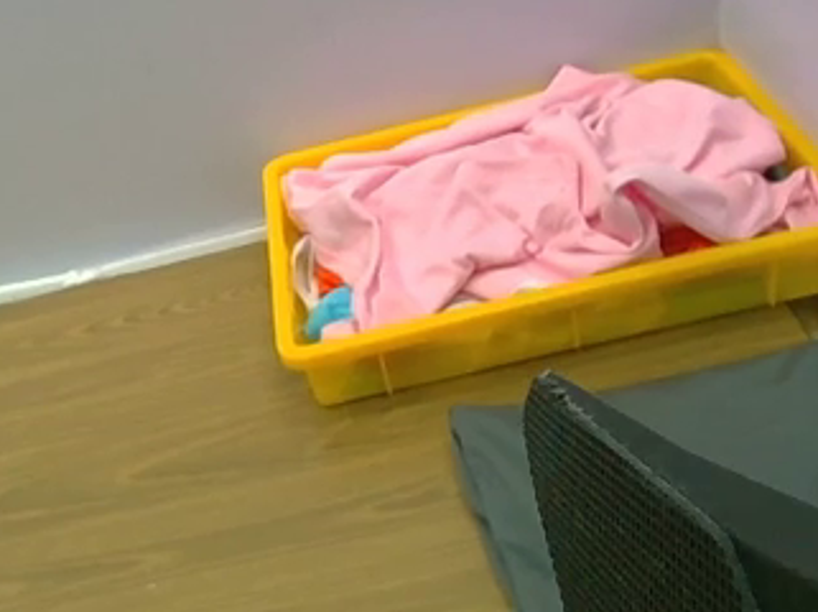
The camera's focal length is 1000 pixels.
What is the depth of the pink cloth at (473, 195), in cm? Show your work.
True size ≈ 31.6 cm
Edges: (309, 234), (773, 126)
Size in pixels = √((773 - 309)² + (234 - 126)²) = 476 px
Distance = focal length · true size / size in pixels = 1000 · 31.6 / 476 = 66.4 cm
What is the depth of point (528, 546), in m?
0.524
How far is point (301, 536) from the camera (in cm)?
59.6
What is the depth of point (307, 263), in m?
0.722
